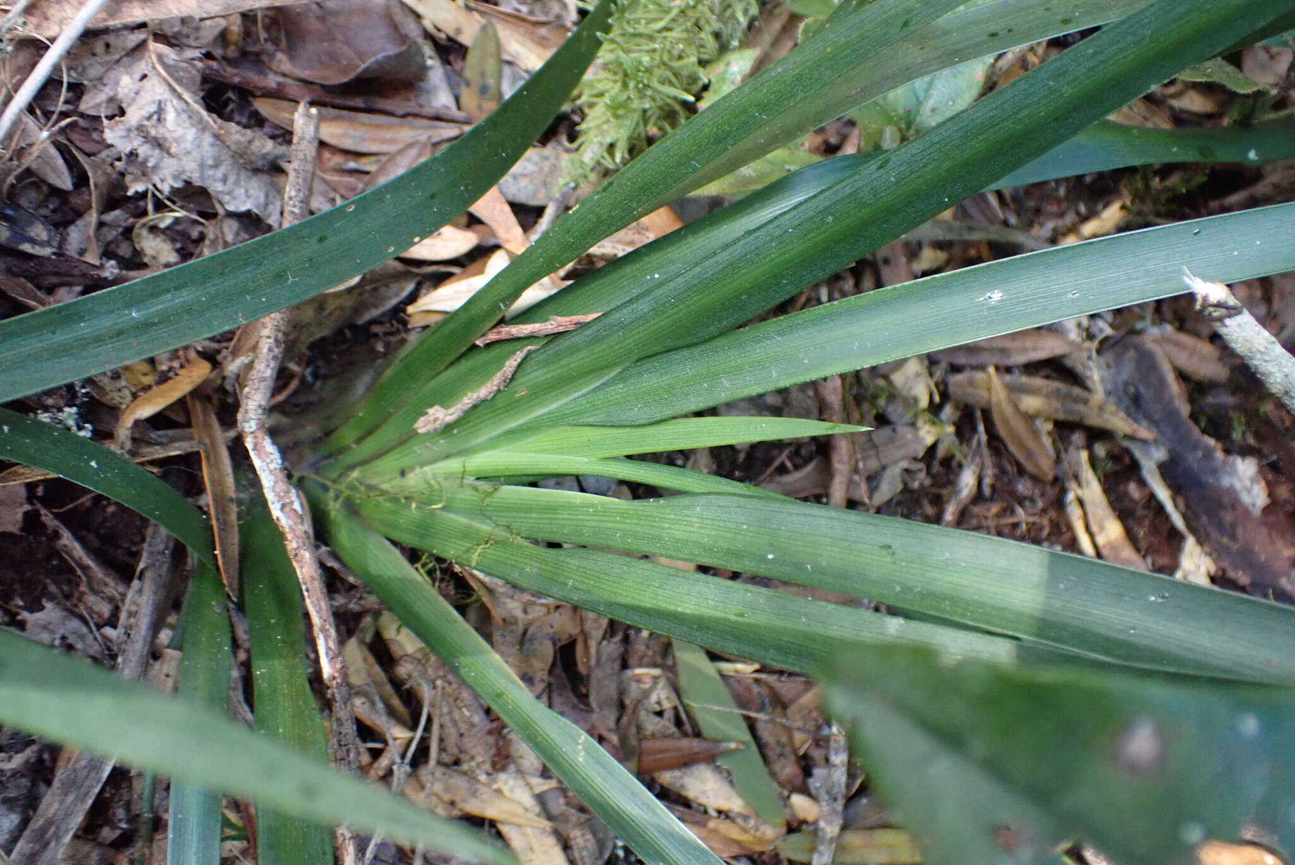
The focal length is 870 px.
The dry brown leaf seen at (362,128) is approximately 0.4 inches in width.
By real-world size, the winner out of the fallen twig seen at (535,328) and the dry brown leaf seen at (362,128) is the dry brown leaf.
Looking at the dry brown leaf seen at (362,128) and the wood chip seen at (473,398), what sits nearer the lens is the wood chip.
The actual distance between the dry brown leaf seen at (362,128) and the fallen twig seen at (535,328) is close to 3.8 inches.
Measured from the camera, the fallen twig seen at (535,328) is 7.7 inches away.
